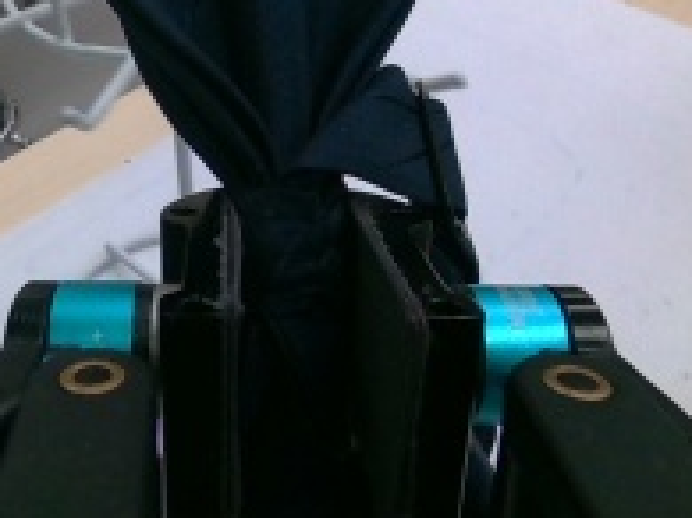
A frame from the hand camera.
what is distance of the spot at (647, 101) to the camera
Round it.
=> 55 centimeters.
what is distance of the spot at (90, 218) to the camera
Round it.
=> 42 centimeters.
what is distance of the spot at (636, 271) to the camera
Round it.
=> 44 centimeters.
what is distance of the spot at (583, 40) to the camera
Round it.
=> 59 centimeters.
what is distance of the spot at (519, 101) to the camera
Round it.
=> 53 centimeters.
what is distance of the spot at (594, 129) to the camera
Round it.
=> 52 centimeters.
